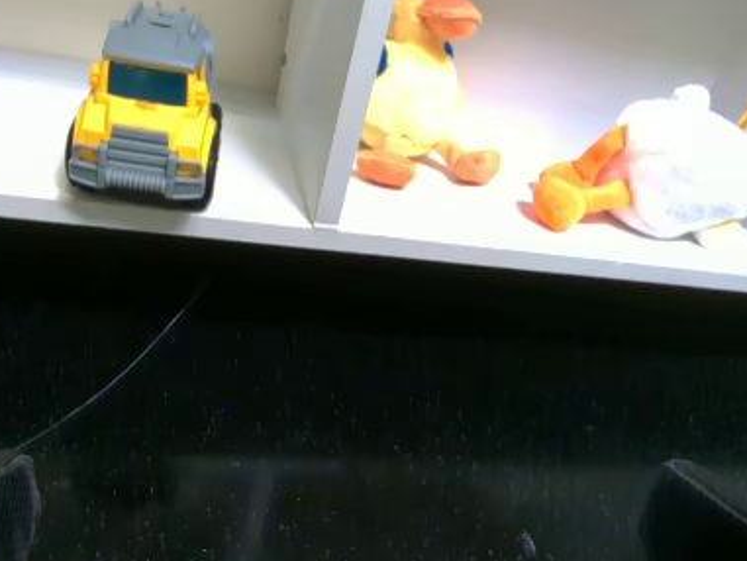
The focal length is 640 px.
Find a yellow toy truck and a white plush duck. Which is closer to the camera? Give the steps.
Yellow toy truck: pixel (144, 136), depth ≈ 25.2 cm
White plush duck: pixel (683, 169), depth ≈ 34.0 cm
Comparison: 25.2 < 34.0
Answer: yellow toy truck
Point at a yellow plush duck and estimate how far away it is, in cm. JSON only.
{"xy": [418, 97], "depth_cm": 35.6}
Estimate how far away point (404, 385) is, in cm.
36.2
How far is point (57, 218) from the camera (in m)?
0.278
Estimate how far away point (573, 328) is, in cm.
44.7
